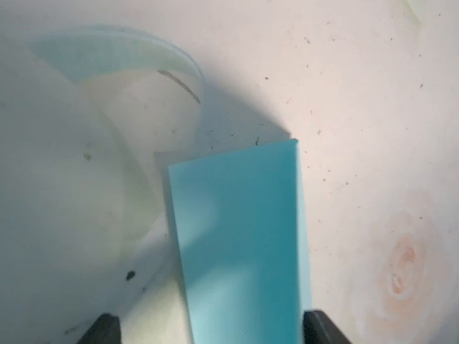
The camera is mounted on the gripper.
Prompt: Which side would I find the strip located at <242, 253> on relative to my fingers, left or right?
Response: Right

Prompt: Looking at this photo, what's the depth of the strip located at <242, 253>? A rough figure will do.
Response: 12 centimeters

